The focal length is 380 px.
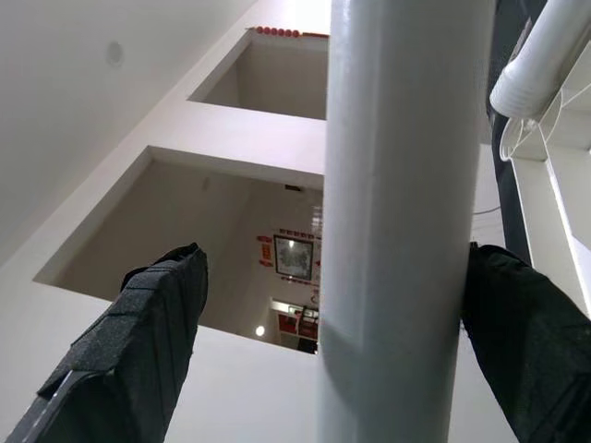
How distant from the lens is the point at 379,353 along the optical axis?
79 millimetres

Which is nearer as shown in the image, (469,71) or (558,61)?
(469,71)

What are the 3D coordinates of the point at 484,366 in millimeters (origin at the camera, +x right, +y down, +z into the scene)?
(43, 34, 89)

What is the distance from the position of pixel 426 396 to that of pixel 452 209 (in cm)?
4.1

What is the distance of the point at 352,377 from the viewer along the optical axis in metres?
0.08

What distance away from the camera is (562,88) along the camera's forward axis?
11.96 inches

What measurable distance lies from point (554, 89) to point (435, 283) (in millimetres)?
322

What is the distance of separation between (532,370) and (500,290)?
16 millimetres

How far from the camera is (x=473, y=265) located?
3.45 inches

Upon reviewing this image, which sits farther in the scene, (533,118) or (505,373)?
(533,118)

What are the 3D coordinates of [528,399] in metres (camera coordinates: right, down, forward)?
(0.043, 0.034, 0.073)

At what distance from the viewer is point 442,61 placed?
67 millimetres

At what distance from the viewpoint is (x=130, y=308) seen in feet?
0.23

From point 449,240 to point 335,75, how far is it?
0.131ft

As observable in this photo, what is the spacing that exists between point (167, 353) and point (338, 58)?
0.223 ft

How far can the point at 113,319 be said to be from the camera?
6.8cm

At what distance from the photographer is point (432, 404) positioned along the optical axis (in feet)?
0.28

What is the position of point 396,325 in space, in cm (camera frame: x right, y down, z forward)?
(2.0, 2.1, 7.7)

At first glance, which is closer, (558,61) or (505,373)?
(505,373)

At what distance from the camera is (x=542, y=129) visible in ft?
1.05

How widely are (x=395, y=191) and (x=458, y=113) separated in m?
0.02
